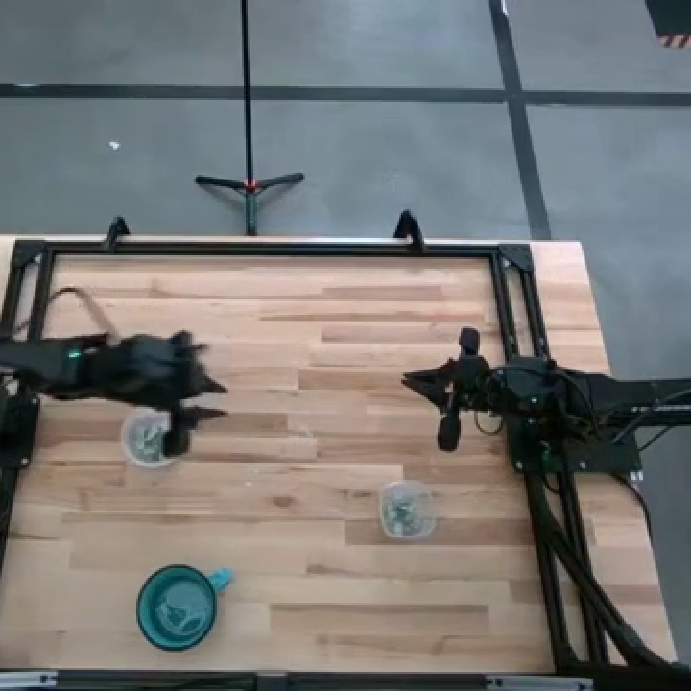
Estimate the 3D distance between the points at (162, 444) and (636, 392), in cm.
65.9
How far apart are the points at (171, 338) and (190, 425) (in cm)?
13.6
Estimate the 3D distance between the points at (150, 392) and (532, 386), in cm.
50.8
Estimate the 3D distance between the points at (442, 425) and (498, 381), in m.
0.106
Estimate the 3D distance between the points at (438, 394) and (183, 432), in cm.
38.1
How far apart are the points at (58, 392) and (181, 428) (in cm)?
17.2
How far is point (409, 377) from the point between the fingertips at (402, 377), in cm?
1.2
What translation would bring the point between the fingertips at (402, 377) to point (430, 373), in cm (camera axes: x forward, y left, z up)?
-2.4, -3.9, 0.7
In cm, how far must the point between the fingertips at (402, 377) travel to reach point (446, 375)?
6.9
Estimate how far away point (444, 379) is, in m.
0.948
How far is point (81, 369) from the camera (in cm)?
78.1
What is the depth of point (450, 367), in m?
0.932
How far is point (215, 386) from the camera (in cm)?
93.6
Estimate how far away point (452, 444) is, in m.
0.892
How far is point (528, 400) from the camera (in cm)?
82.1
